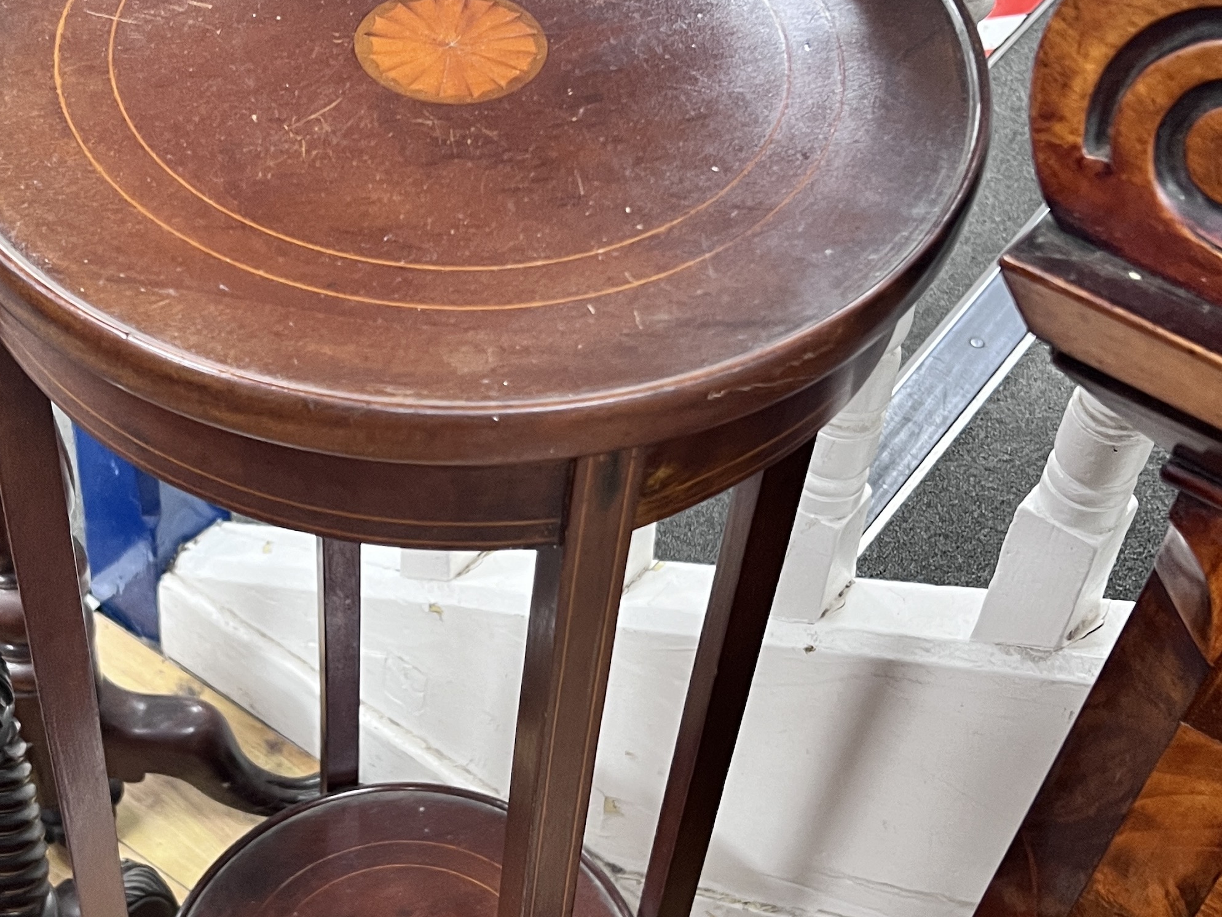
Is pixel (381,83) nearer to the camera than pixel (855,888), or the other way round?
Pixel (381,83)
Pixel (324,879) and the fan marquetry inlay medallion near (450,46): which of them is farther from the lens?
Pixel (324,879)
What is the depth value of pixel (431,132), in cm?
104.2 cm
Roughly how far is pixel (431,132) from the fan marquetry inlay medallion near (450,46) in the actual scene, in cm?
4.6 cm
